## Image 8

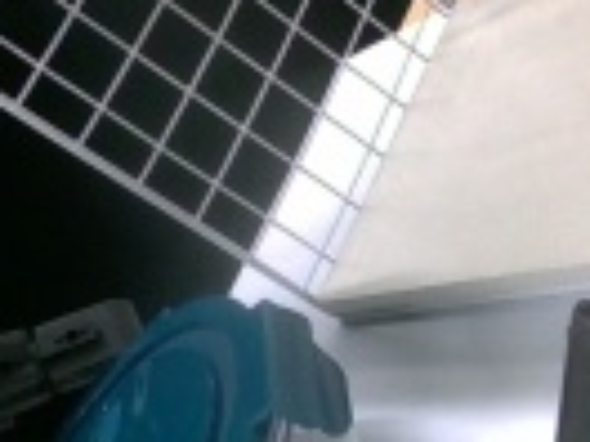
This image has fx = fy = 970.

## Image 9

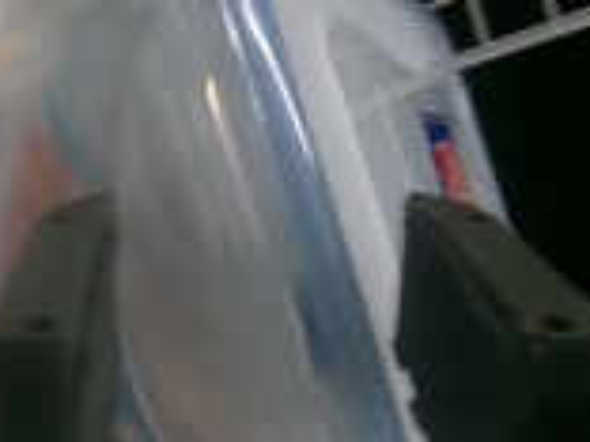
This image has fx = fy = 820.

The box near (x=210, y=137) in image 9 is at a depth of 9.6 centimeters.
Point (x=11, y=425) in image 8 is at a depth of 37.1 centimeters.
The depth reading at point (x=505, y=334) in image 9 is 8.1 centimeters.
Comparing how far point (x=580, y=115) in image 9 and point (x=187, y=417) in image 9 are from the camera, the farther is point (x=580, y=115) in image 9.
